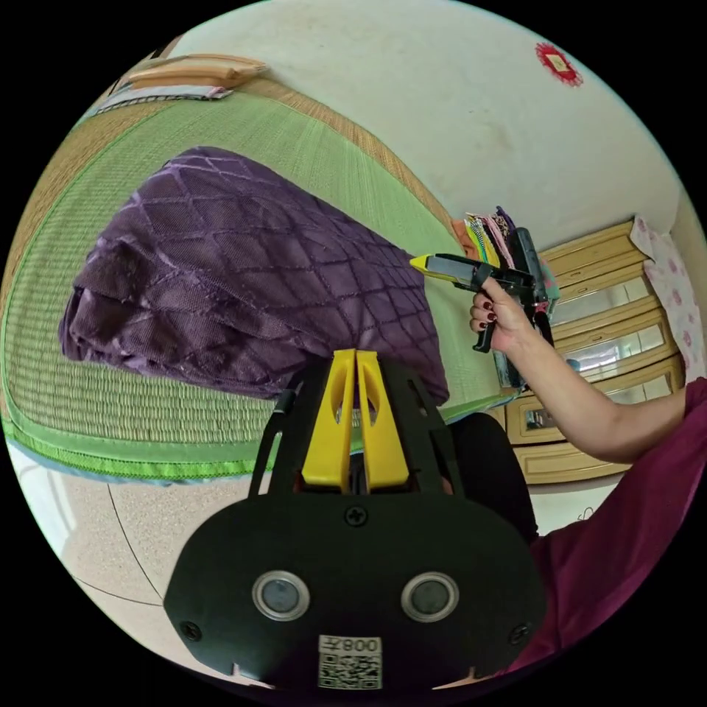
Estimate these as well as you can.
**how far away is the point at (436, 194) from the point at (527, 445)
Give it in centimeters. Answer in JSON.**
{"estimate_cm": 245.6}

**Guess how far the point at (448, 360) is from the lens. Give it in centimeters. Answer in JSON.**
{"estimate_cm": 54.2}

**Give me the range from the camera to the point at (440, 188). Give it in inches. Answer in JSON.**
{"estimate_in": 43.2}

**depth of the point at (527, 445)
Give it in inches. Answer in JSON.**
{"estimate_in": 63.7}

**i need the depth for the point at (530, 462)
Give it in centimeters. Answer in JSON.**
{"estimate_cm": 157.1}

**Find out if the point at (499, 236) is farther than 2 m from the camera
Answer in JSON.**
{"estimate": false}

